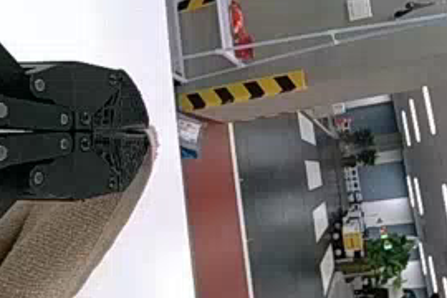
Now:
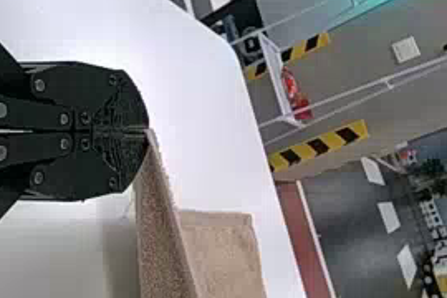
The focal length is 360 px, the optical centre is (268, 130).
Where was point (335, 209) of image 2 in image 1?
[262, 158]
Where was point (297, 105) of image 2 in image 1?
[239, 41]
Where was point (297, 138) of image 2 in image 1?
[234, 77]
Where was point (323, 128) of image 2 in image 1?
[262, 71]
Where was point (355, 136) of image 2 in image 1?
[292, 86]
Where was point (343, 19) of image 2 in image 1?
out of view
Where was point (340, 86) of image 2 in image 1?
[287, 32]
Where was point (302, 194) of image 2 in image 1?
[231, 137]
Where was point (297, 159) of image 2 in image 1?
[230, 99]
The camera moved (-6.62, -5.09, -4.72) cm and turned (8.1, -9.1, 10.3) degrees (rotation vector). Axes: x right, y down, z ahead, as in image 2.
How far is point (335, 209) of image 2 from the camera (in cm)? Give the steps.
Same point in image 1: (262, 158)
Lens distortion: small
Corrected for the turn = (262, 158) rotated by (-8.1, 9.1, -10.3) degrees = (330, 206)
Disparity in x = 330 − 335 = -5 px, too small to triangulate
Depth by eye ≈ 389.0 cm
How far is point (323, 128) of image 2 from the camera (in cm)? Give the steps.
Same point in image 1: (262, 71)
Lens distortion: small
Corrected for the turn = (262, 71) rotated by (-8.1, 9.1, -10.3) degrees = (313, 119)
Disparity in x = 313 − 323 = -10 px
Pixels from centre = 313 − 268 = 45 px
Depth = (focal length × move right − pixels from centre × move ahead) / disparity = (360 × (-6.62) − 45 × (-4.72)) / (-10) = (-2383.2 − (-212.4)) / (-10) = -2170.8 / (-10) = 217.1 cm
